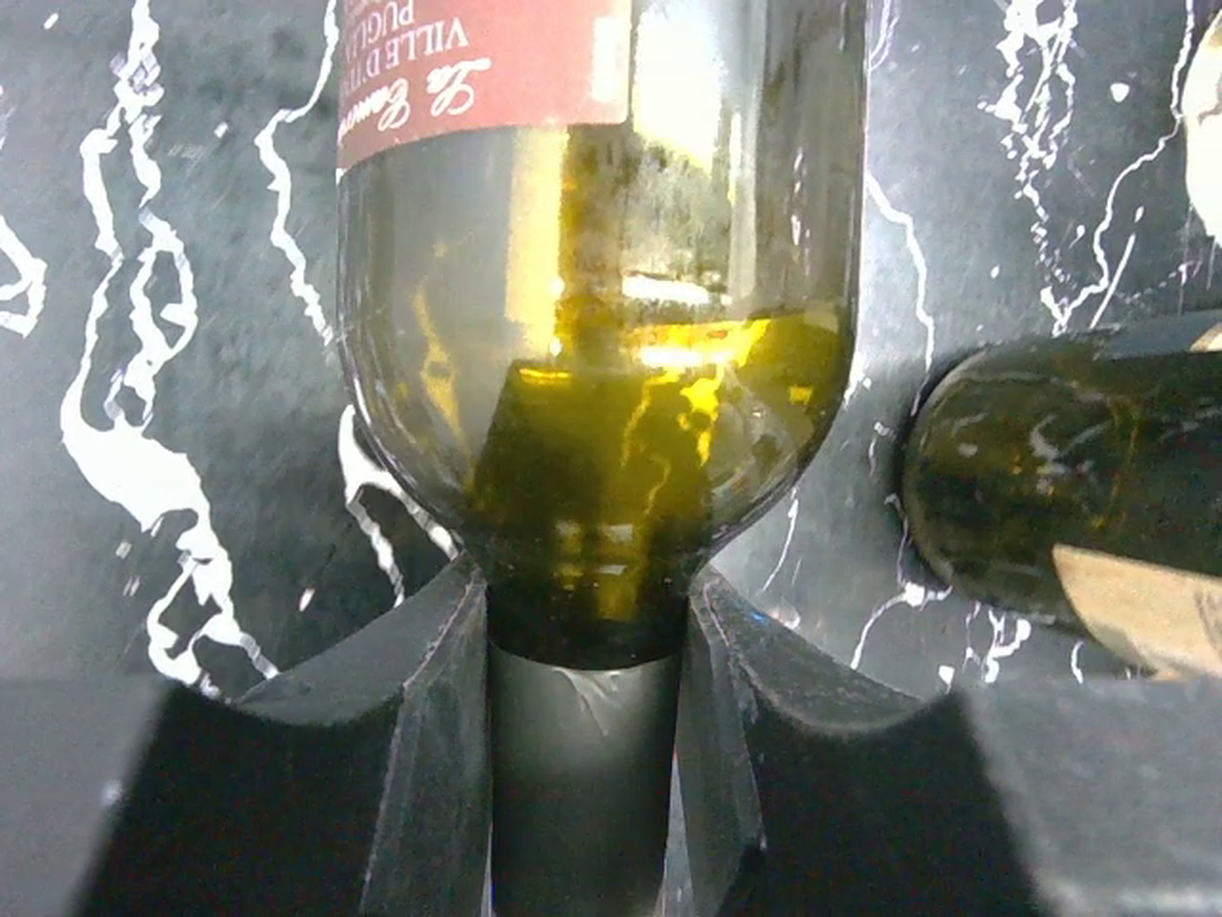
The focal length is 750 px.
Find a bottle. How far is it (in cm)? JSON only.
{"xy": [600, 195], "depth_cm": 7.9}
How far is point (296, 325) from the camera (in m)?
0.162
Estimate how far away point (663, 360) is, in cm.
8.3
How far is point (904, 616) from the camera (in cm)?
20.2
